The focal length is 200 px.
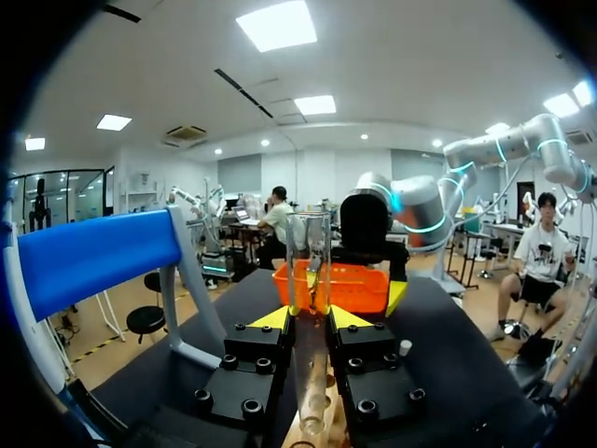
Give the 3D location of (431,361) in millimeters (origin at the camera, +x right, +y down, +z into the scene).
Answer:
(222, 231, 250)

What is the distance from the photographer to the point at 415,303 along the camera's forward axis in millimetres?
468

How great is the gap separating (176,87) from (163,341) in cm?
281.7

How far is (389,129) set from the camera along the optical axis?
3.390 metres

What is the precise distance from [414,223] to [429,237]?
0.047 meters

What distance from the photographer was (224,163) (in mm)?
5521

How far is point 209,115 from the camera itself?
2.658m

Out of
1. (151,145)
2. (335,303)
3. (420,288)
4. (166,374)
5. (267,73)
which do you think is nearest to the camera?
(166,374)

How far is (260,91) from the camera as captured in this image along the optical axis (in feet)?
7.260

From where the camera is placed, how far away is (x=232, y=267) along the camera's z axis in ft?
8.229

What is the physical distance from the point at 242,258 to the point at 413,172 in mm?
4779

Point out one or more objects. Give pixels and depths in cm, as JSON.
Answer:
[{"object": "test tube", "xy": [308, 271], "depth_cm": 8.8}]

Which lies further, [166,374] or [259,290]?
[259,290]

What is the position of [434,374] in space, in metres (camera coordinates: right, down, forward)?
(0.211, 0.237, 0.218)

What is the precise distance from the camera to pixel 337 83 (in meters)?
2.071

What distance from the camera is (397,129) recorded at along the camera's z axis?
10.914 feet

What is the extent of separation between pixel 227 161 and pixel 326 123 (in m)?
3.541

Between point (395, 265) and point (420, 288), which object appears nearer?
point (395, 265)
